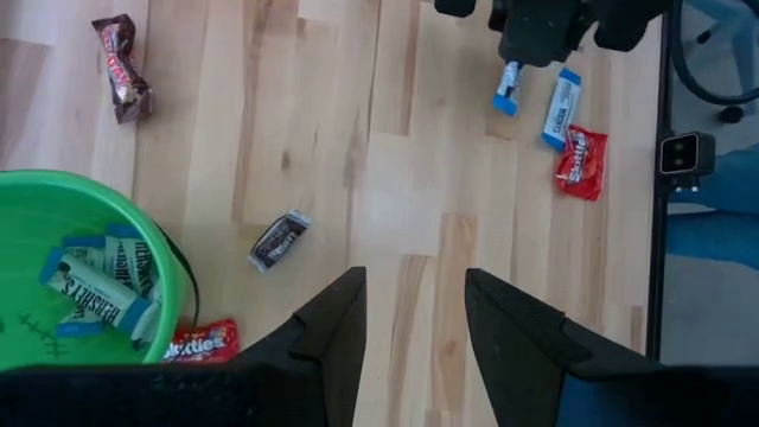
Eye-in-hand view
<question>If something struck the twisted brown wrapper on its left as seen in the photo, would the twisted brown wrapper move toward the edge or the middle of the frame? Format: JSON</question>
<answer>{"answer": "the middle"}</answer>
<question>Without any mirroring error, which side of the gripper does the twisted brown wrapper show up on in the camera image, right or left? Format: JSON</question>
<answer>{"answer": "left"}</answer>
